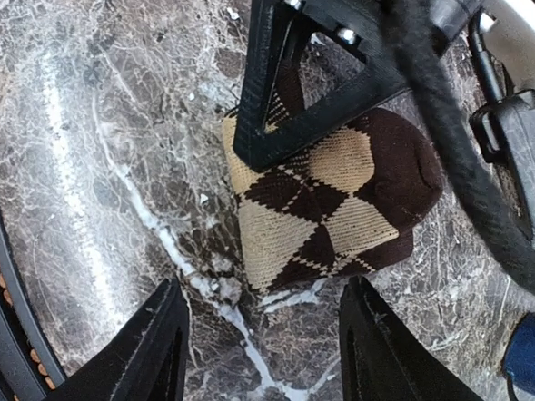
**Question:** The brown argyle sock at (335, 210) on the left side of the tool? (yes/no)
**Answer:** No.

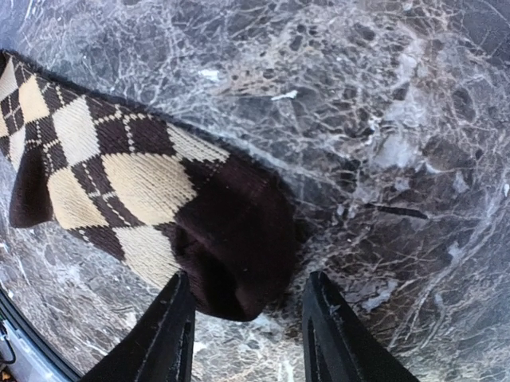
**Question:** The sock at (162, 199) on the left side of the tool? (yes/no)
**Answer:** Yes.

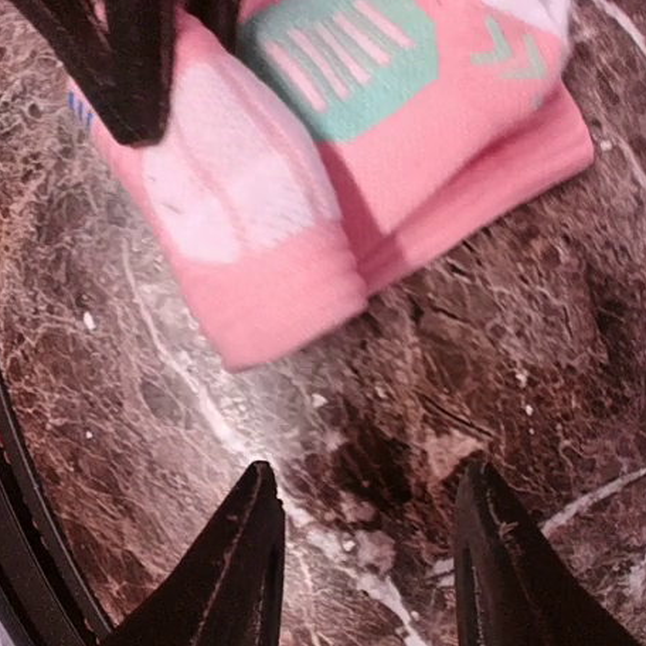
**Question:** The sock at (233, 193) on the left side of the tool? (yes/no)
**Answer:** Yes.

